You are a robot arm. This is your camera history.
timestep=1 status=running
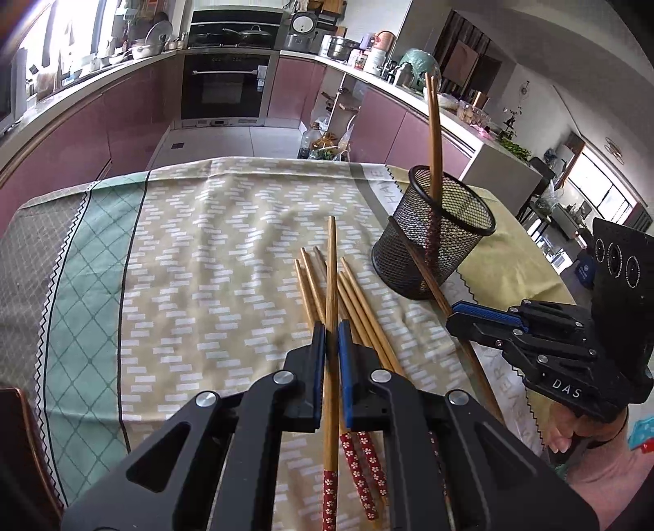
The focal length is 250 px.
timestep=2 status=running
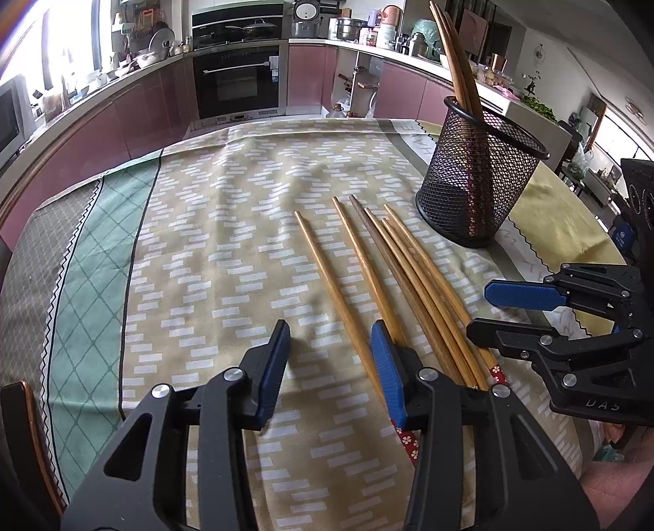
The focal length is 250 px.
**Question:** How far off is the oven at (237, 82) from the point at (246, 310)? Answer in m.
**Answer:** 2.37

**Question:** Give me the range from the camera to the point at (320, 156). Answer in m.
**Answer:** 0.24

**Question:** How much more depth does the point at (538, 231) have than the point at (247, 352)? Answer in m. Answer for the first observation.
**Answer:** 2.09

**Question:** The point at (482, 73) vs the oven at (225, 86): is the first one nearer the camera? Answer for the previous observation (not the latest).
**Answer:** Nope

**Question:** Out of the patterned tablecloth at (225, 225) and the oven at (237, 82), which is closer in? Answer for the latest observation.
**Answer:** patterned tablecloth

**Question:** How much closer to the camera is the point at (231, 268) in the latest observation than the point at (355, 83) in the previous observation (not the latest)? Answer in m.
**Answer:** 1.20

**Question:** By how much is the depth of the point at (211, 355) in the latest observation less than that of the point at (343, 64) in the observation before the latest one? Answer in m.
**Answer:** 1.26

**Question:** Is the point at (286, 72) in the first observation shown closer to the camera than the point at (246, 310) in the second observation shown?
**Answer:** Nope

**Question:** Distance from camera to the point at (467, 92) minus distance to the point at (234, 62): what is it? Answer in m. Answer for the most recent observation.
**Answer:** -1.37

